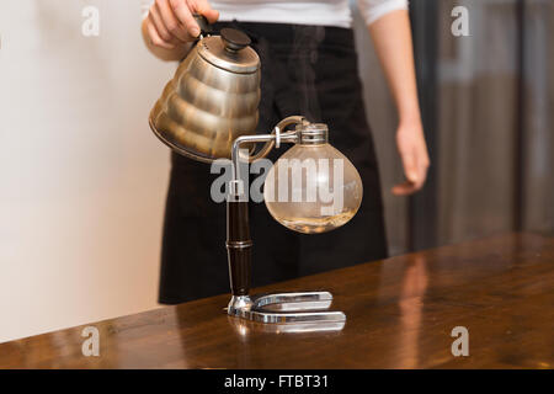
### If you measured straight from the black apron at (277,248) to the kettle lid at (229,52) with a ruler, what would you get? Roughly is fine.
Approx. 2 ft

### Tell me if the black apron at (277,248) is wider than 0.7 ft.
Yep

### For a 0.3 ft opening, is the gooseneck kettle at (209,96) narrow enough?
Nope

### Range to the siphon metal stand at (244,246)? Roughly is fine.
Approx. 5 ft

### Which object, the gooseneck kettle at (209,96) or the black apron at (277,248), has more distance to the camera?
The black apron

